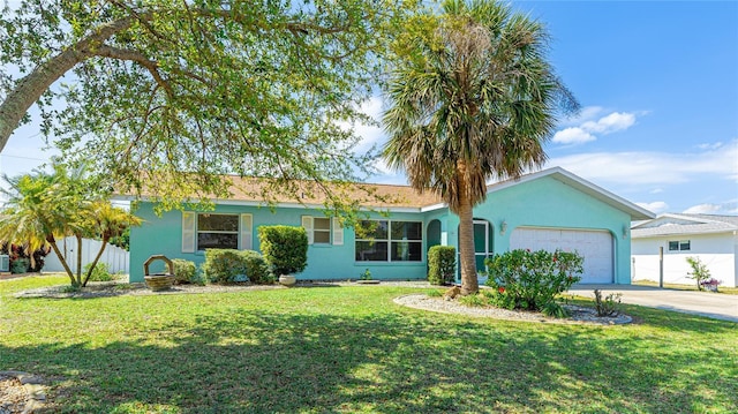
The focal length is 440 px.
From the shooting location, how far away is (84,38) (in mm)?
5828

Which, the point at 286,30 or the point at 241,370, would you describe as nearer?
the point at 241,370

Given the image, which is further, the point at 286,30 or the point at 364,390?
the point at 286,30

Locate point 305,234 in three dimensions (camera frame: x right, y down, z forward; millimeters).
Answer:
(-2283, 987, 15531)

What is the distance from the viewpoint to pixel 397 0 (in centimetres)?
689

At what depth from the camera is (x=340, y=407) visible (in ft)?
13.2

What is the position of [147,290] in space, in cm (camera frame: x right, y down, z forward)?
(-650, 243, 1275)

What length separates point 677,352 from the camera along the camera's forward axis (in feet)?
20.7

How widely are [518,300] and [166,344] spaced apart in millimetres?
7186

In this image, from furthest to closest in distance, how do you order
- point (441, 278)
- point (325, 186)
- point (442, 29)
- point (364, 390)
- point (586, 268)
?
1. point (586, 268)
2. point (441, 278)
3. point (442, 29)
4. point (325, 186)
5. point (364, 390)

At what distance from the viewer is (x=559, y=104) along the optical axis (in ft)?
36.8

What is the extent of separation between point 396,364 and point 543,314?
202 inches

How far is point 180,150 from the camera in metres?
8.55

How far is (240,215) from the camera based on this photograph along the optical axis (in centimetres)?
1659

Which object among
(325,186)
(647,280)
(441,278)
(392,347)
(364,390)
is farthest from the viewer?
(647,280)

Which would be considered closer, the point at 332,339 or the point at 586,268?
the point at 332,339

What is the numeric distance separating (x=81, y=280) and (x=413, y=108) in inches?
478

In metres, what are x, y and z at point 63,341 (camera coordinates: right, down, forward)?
(-4.45, 1.97, 6.35)

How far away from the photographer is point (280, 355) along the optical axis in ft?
18.8

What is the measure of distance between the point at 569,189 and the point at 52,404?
18598 mm

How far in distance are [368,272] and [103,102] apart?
11056 mm

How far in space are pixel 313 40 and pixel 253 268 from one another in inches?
373

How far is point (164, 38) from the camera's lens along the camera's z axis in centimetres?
616
